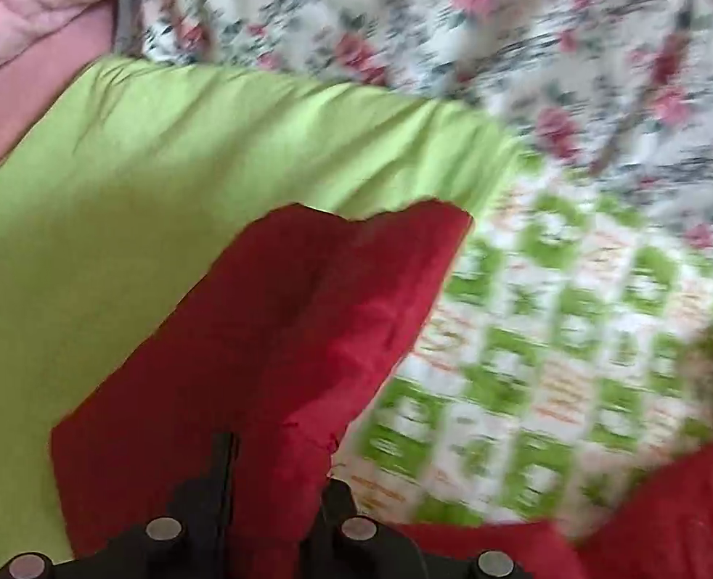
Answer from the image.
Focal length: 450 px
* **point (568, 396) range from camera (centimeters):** 20.5
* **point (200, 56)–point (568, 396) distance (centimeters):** 31.6
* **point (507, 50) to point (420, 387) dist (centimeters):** 21.7
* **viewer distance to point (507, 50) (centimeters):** 25.0
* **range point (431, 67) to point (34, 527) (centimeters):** 32.7
